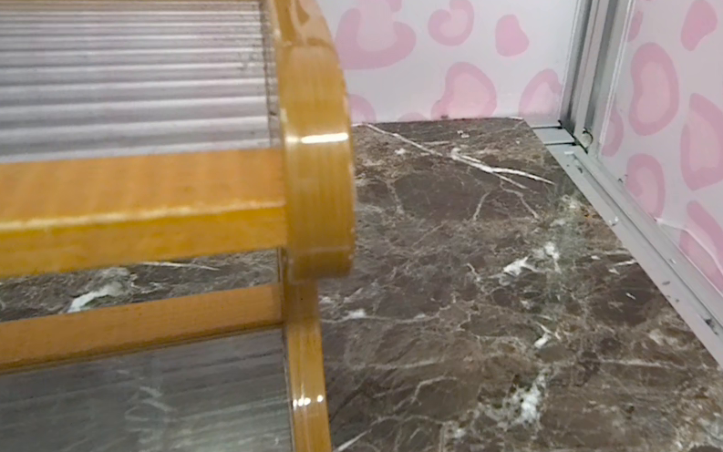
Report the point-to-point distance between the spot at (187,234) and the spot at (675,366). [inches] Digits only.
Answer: 10.5
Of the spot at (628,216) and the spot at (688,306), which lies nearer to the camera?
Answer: spot at (688,306)
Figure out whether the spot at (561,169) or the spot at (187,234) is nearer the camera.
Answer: spot at (187,234)
